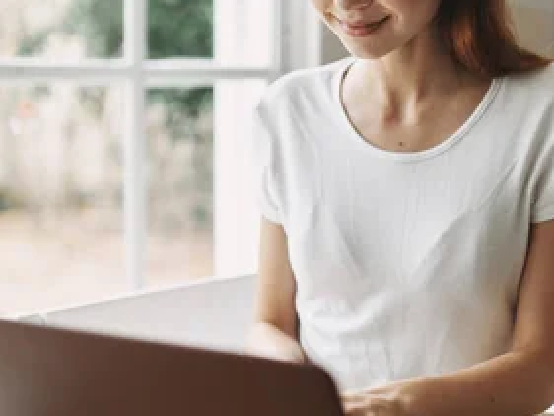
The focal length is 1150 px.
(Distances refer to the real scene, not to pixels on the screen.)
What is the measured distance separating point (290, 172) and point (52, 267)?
86 cm

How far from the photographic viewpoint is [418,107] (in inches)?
46.9

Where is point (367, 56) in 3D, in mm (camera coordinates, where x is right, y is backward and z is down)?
(84, -1067, -142)

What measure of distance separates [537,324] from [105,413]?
0.58m

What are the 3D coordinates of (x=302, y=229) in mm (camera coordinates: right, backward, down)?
(27, -1194, 22)

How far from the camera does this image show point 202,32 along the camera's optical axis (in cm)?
201

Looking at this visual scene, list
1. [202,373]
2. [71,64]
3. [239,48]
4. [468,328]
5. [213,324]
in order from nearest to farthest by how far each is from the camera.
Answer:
1. [202,373]
2. [468,328]
3. [213,324]
4. [71,64]
5. [239,48]

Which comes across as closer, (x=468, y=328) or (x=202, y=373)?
(x=202, y=373)

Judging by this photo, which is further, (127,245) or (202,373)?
(127,245)

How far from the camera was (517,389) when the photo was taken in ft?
3.36

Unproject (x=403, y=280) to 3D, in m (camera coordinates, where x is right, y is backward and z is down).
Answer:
(0.13, -1.15, 0.07)

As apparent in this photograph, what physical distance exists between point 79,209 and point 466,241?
3.31 feet

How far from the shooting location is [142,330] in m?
1.32

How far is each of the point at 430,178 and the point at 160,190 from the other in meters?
0.86

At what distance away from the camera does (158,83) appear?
1.84 metres

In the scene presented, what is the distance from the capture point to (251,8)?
6.76 feet

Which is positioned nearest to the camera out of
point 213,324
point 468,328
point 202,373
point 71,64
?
point 202,373

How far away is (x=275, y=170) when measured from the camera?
48.8 inches

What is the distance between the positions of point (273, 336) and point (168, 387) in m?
0.62

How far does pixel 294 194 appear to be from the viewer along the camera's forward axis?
121 cm

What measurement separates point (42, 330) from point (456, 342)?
627mm

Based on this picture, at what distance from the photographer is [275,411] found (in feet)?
1.82

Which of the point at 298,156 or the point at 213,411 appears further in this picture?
the point at 298,156
